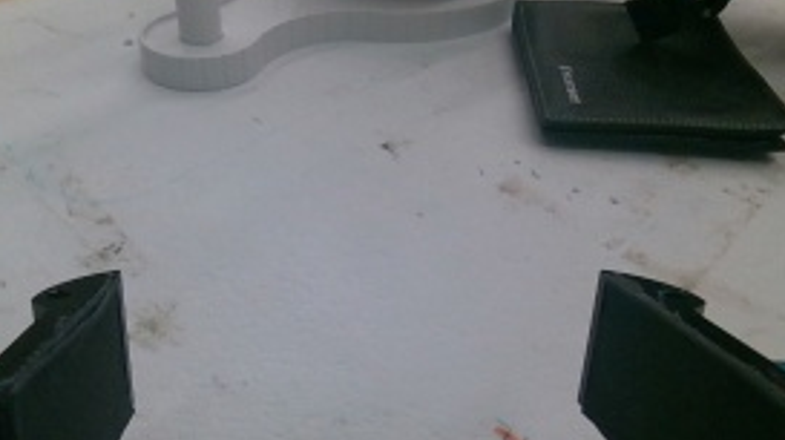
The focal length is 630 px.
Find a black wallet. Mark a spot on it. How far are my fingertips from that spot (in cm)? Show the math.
Where the fingertips would meet: at (355, 343), depth: about 11.4 cm
Black wallet: at (671, 93), depth: about 26.4 cm
Forward = object depth - fingertip depth = 26.4 - 11.4 = 15.0 cm
Right of the fingertips: about 14.8 cm
Down from the fingertips: about -9.7 cm
Distance = sqrt(forward^2 + right^2 + down^2) = sqrt(15.0^2 + 14.8^2 + (-9.7)^2) = 23.2 cm
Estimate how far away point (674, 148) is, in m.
0.262
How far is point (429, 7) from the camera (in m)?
0.324
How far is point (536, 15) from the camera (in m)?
0.319
